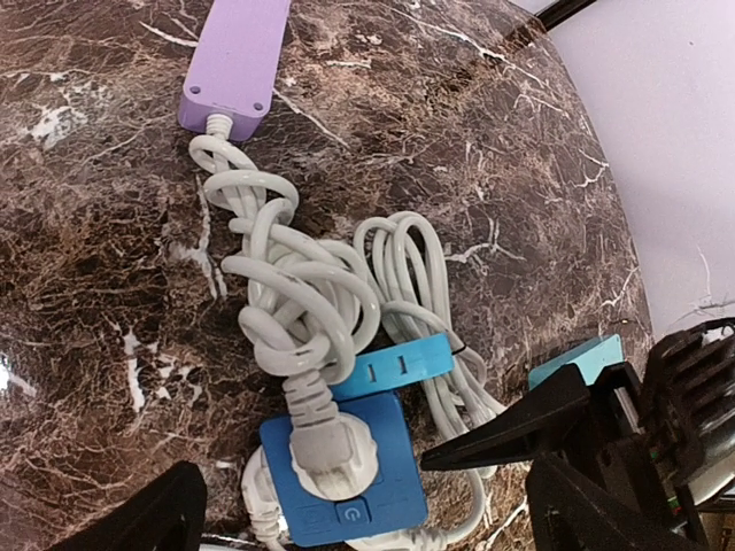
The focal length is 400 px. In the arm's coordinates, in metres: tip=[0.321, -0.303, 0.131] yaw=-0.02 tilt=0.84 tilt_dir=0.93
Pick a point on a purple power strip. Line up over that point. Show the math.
Purple power strip: pixel (233, 68)
Going straight down, the gripper lands at: (309, 461)
Gap right in the image ≈ -0.029 m
Gap up in the image ≈ 0.191 m
Image right, in the arm's axes = (cos(yaw), sin(yaw)) = (cos(-0.02), sin(-0.02)) = (1.000, -0.020)
Image up, in the arm's axes = (-sin(yaw), cos(yaw)) = (0.020, 1.000)
Move = gap right · image right + gap up · image up = -0.029 · (1.000, -0.020) + 0.191 · (0.020, 1.000) = (-0.025, 0.192) m
Goal = tip + move = (0.321, -0.303) + (-0.025, 0.192) = (0.296, -0.111) m
Distance to move = √((-0.025)² + 0.192²) = 0.194 m
Lined up before the move (within 0.02 m)? 0.194 ≥ 0.02, so no
